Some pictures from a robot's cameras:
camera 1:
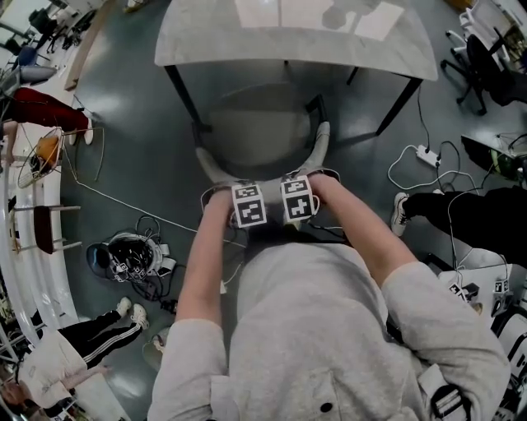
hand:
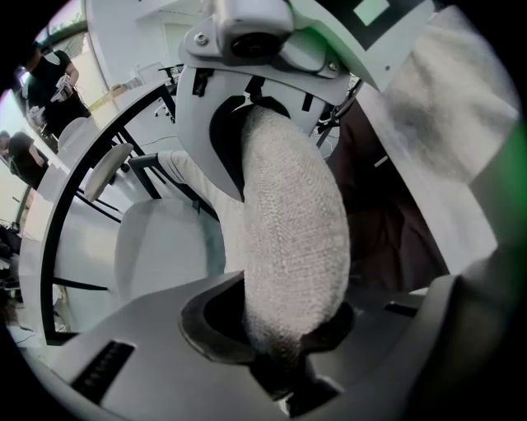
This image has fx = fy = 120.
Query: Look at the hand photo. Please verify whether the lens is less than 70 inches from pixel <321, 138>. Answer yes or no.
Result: yes
